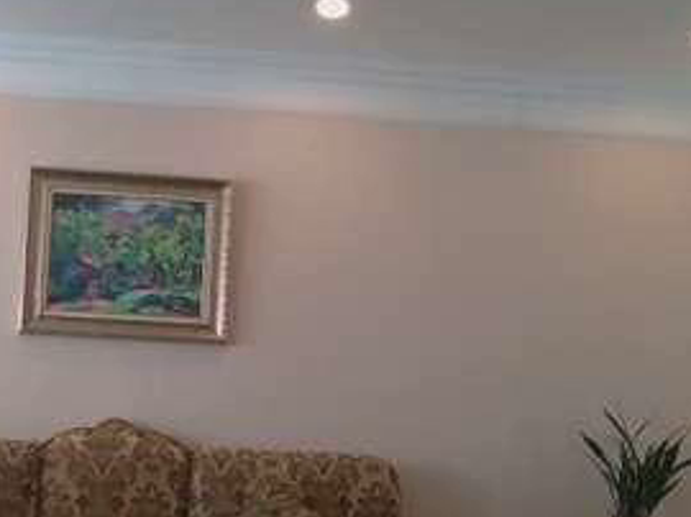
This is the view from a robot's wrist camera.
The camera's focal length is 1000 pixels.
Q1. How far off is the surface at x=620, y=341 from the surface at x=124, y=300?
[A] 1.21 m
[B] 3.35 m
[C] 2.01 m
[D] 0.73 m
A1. [C]

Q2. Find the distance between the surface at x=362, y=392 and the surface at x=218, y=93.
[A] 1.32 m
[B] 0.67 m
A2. [A]

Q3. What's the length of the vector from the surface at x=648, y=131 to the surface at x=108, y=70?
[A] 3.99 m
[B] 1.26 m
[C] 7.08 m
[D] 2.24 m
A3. [D]

